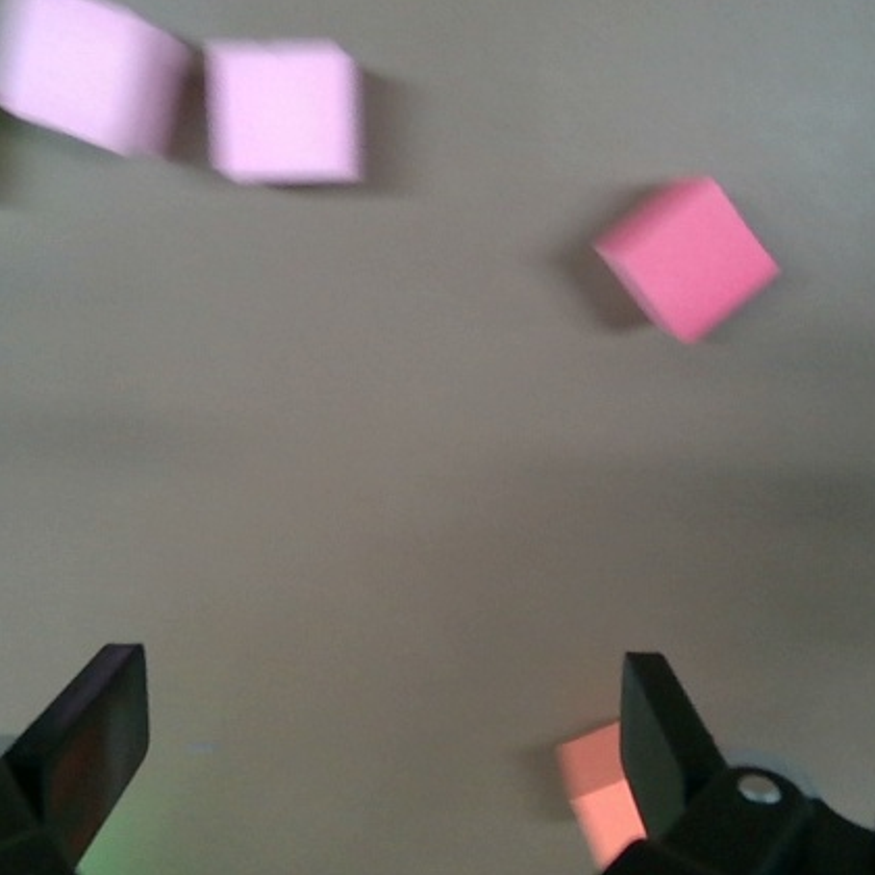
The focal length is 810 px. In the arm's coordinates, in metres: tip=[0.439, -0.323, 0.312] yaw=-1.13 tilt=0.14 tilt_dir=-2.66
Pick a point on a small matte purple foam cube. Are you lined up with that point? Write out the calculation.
Small matte purple foam cube: pixel (284, 96)
Spot straight below the gripper: (414, 371)
Error right in the picture ≈ -0.055 m
Error up in the picture ≈ 0.148 m
Picture right, in the arm's axes = (cos(yaw), sin(yaw)) = (cos(-1.13), sin(-1.13)) = (0.427, -0.904)
Picture up, in the arm's axes = (-sin(yaw), cos(yaw)) = (0.904, 0.427)
Move = error right · picture right + error up · picture up = -0.055 · (0.427, -0.904) + 0.148 · (0.904, 0.427) = (0.110, 0.113) m
New position = tip + move = (0.439, -0.323) + (0.110, 0.113) = (0.549, -0.210) m
Length of the move = √(0.110² + 0.113²) = 0.158 m
Lined up (within 0.02 m)? 0.158 ≥ 0.02, so no
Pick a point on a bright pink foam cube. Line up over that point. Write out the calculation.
Bright pink foam cube: pixel (686, 253)
Spot straight below the gripper: (414, 371)
Error right in the picture ≈ 0.137 m
Error up in the picture ≈ 0.070 m
Picture right, in the arm's axes = (cos(yaw), sin(yaw)) = (cos(-1.13), sin(-1.13)) = (0.427, -0.904)
Picture up, in the arm's axes = (-sin(yaw), cos(yaw)) = (0.904, 0.427)
Move = error right · picture right + error up · picture up = 0.137 · (0.427, -0.904) + 0.070 · (0.904, 0.427) = (0.122, -0.094) m
New position = tip + move = (0.439, -0.323) + (0.122, -0.094) = (0.561, -0.417) m
Length of the move = √(0.122² + (-0.094)²) = 0.154 m
Lined up to begin with (within 0.02 m)? 0.154 ≥ 0.02, so no
